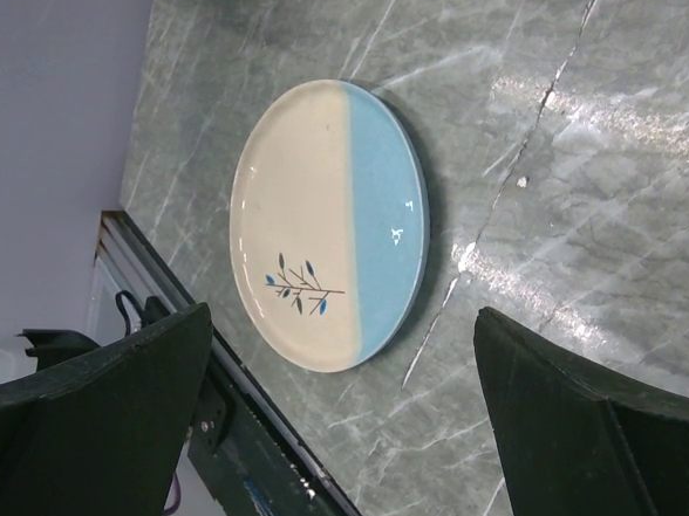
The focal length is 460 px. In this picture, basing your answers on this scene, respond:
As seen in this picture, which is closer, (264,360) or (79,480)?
(79,480)

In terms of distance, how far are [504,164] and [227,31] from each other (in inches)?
12.36

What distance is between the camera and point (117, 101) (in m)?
0.597

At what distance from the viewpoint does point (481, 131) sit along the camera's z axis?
253mm

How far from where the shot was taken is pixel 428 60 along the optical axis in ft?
0.905

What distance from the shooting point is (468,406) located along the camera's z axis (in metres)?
0.264

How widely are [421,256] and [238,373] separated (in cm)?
25.2

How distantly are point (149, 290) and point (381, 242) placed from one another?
15.16 inches

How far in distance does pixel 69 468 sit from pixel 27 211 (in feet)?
2.127

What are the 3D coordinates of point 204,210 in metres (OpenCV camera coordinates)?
(-0.143, -0.049, 0.473)

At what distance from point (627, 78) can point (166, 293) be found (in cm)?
49.0

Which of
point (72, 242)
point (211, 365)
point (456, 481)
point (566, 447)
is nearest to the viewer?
point (566, 447)

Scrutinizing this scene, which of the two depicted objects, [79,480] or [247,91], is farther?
[247,91]

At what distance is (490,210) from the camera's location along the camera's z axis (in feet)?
0.821

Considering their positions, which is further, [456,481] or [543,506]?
[456,481]

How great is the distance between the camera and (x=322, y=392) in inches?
13.90

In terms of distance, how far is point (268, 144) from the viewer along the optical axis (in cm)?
37.3

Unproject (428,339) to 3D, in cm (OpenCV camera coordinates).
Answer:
(5.2, 5.0, 28.2)

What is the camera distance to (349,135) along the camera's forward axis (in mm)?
313

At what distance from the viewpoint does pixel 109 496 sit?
0.298 ft

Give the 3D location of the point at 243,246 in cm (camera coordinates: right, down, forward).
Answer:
(-8.9, -1.0, 40.6)

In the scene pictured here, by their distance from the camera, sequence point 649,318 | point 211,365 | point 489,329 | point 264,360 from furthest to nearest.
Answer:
point 211,365
point 264,360
point 649,318
point 489,329

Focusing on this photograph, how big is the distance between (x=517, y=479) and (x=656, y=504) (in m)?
0.051
